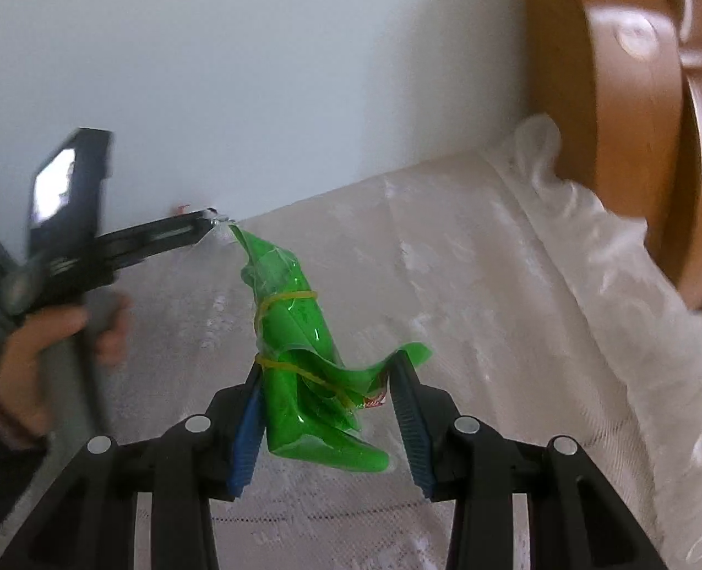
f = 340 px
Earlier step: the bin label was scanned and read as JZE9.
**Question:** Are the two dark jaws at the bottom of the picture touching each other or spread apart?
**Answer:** The two jaws are spread apart.

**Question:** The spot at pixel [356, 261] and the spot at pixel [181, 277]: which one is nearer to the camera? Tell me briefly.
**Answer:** The spot at pixel [356, 261] is closer to the camera.

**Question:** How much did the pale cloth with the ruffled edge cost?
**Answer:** The photo doesn't show what the cloth cost, so I can't tell.

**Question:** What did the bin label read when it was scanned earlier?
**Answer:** The bin label read JZE9.

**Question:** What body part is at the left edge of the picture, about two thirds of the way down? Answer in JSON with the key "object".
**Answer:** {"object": "hand"}

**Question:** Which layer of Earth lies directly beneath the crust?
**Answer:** The mantle lies directly beneath the crust.

